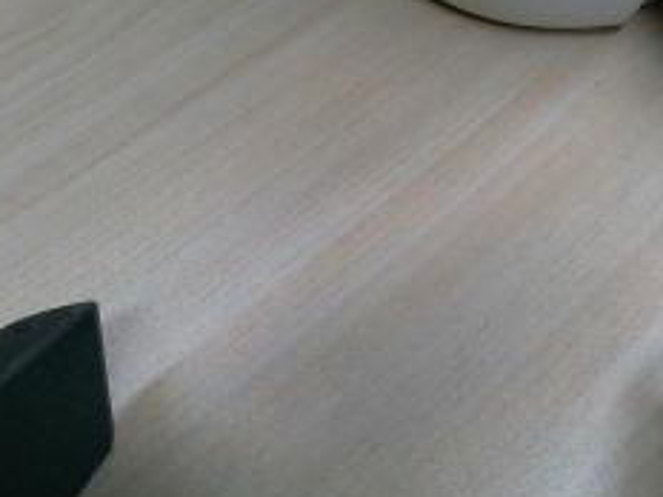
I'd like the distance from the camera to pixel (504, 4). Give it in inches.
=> 5.3 inches.
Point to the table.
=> (350, 227)
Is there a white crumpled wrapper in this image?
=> No.
